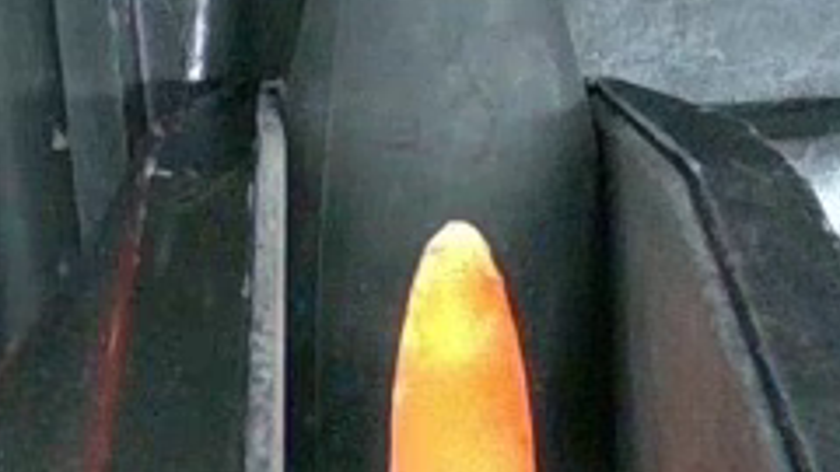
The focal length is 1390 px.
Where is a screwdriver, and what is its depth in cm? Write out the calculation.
Location: (428, 267)
Opposite edges: (298, 40), (568, 39)
Size in the image = √((568 - 298)² + (40 - 39)²) = 270 px
Real size ≈ 1.7 cm
Distance from the camera = focal length · real size / size in the image = 1390 · 1.7 / 270 = 8.8 cm
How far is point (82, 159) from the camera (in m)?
0.10
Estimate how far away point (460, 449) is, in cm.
8.3
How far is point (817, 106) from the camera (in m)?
0.11
